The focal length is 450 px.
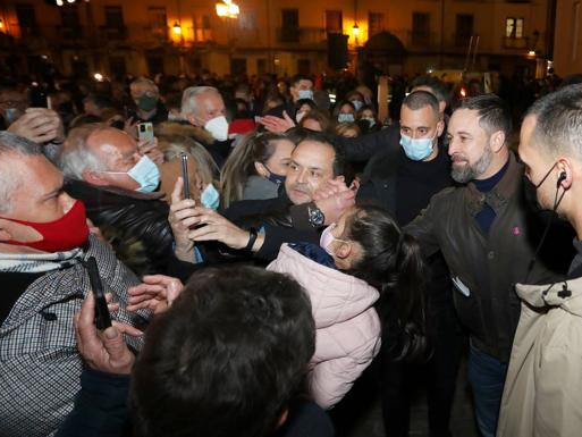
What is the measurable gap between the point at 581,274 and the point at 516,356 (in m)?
0.46

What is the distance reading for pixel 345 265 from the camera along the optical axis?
6.74 feet

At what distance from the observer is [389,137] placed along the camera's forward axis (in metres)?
4.02

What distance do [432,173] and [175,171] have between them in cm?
200

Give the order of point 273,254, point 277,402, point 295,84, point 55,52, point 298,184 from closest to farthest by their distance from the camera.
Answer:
point 277,402
point 273,254
point 298,184
point 295,84
point 55,52

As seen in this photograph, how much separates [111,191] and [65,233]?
2.73 ft

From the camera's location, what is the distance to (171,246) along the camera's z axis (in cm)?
253

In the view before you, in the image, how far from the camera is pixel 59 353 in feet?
5.05

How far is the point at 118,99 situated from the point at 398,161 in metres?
7.07

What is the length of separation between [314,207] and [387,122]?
4377 millimetres

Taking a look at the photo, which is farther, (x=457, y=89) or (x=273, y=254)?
(x=457, y=89)

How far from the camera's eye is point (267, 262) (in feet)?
8.62

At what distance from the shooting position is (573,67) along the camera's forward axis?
2010cm

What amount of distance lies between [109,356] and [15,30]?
148ft

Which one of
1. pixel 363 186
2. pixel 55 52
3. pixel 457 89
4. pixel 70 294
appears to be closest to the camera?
pixel 70 294

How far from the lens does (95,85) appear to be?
9.83 meters

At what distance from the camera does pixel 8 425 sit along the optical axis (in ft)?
4.88

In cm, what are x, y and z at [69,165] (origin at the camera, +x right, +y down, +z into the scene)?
(-137, -33, 276)

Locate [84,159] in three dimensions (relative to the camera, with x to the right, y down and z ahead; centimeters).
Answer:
(-127, -36, 274)

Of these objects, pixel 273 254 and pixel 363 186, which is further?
pixel 363 186

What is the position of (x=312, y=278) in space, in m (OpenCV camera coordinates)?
(0.09, 0.25, 1.88)

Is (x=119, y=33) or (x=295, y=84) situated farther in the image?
(x=119, y=33)

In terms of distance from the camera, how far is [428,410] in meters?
3.33
